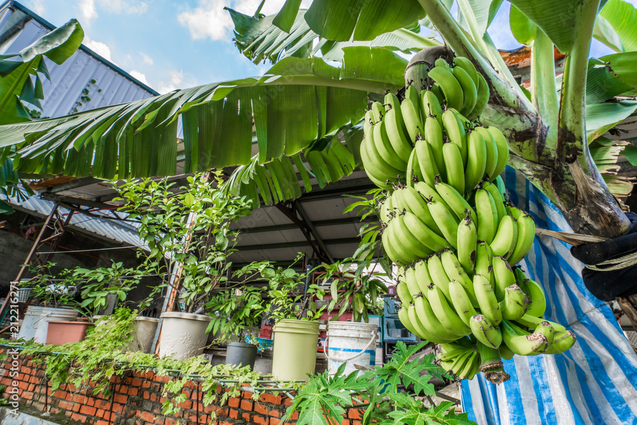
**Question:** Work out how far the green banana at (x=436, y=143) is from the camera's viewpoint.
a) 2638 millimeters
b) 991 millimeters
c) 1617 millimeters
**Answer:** b

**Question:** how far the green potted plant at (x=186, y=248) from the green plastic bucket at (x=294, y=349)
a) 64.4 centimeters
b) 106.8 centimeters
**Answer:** b

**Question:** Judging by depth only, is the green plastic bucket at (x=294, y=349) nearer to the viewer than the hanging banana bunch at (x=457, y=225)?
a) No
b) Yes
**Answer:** a

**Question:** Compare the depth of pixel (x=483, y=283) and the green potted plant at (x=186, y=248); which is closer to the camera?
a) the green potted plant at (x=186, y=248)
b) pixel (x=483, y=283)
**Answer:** b

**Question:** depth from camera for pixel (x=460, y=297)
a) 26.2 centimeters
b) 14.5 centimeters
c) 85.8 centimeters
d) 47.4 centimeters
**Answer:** c

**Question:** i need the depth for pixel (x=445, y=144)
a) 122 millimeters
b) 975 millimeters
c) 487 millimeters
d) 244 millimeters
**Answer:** b

